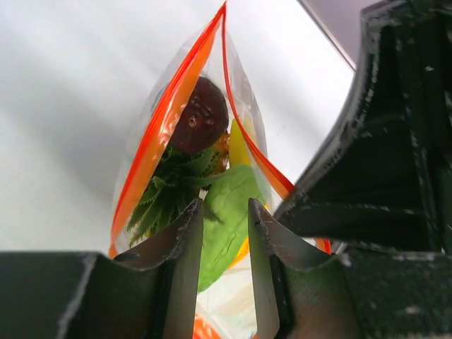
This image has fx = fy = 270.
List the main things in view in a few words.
Clear bag with orange edges, toy-like fruit, green leaves, black gripper, white surface

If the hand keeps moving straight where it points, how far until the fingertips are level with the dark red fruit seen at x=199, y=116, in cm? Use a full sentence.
Along where the gripper points, the separation between its tips and the dark red fruit seen at x=199, y=116 is 4.6 centimetres.

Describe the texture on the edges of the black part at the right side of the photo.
Small ridges or bumps

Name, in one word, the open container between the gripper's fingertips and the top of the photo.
Bag

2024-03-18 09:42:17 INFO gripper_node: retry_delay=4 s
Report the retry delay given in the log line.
The retry delay is 4 s.

